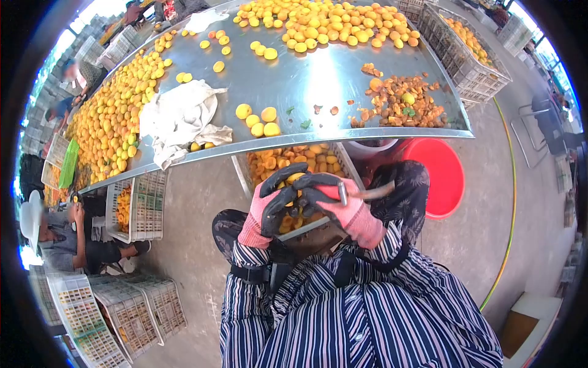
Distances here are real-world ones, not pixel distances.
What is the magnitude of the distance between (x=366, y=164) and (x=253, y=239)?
64.3cm

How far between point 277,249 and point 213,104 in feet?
1.592

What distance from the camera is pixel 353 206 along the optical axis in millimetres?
273

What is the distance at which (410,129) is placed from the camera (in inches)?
16.12

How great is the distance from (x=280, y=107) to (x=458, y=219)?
3.555ft

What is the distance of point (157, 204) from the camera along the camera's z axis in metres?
0.867

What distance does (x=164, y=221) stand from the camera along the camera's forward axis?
900 mm

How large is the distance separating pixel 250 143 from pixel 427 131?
0.465m

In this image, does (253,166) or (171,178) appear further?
(171,178)

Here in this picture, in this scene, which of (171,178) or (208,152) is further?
(171,178)

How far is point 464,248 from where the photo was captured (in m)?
0.766

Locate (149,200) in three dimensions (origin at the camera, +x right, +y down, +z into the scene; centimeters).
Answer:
(-85.5, 5.4, 80.0)

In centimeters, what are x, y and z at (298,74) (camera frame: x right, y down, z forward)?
(-1.1, -37.5, 52.7)

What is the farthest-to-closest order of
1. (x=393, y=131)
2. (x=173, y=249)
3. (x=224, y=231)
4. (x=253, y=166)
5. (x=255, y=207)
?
(x=173, y=249) > (x=253, y=166) > (x=224, y=231) > (x=393, y=131) > (x=255, y=207)

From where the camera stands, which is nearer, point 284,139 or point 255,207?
point 255,207

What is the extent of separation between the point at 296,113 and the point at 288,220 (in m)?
0.339

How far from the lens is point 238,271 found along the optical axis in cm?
29.7

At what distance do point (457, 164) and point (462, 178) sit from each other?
0.186 feet

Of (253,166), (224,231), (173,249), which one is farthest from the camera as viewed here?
(173,249)

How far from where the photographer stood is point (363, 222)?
274mm

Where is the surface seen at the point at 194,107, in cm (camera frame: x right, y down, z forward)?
(-32.7, -25.2, 46.3)

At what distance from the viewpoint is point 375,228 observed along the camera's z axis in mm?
276

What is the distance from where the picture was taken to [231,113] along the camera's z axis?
515 millimetres
